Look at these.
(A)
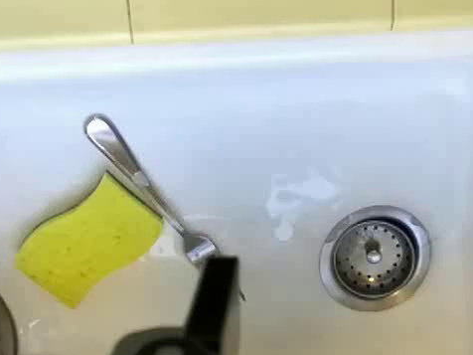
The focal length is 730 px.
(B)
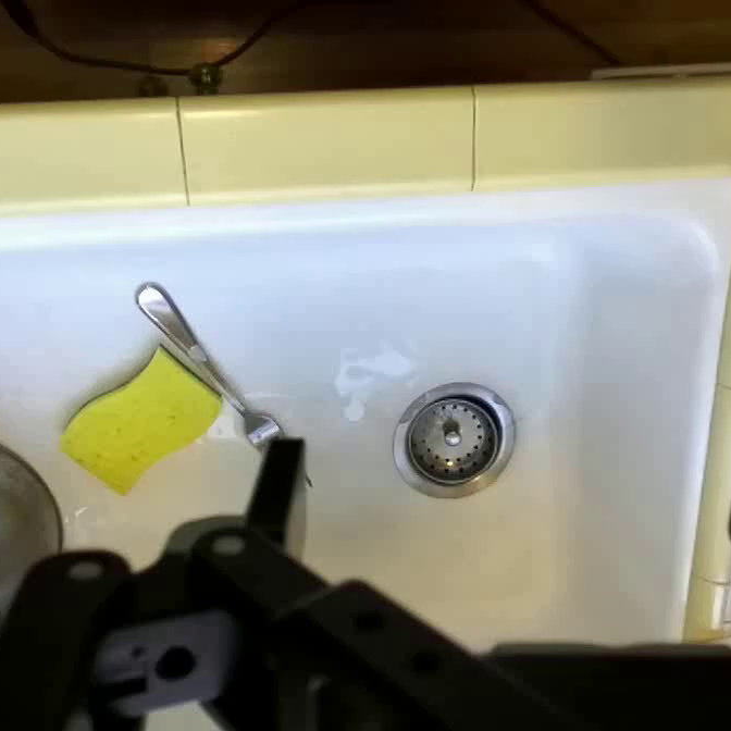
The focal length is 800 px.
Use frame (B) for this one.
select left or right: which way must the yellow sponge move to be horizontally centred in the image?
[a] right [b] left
[a] right
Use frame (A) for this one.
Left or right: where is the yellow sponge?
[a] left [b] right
[a] left
